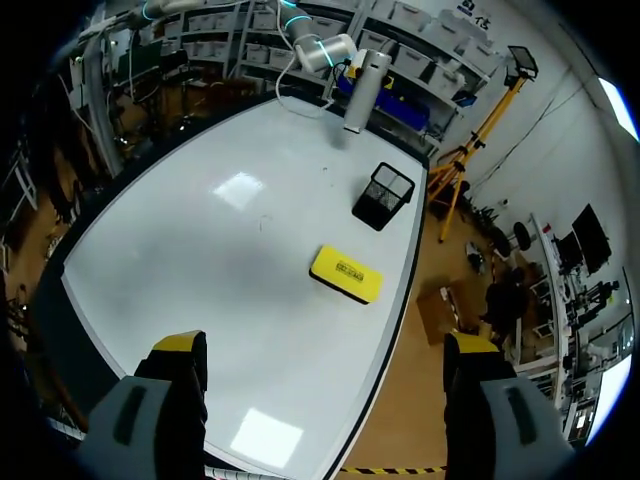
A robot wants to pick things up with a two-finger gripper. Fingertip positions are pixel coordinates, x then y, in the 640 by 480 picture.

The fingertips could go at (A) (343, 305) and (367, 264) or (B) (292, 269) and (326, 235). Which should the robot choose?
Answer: A

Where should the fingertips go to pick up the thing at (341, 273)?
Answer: [[340, 304], [360, 260]]

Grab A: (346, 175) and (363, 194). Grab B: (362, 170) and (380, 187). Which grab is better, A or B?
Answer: B

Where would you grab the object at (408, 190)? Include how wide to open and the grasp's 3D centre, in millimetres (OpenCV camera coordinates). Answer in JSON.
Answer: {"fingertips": [[363, 183], [404, 210]], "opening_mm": 90, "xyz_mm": [107, -87, 368]}

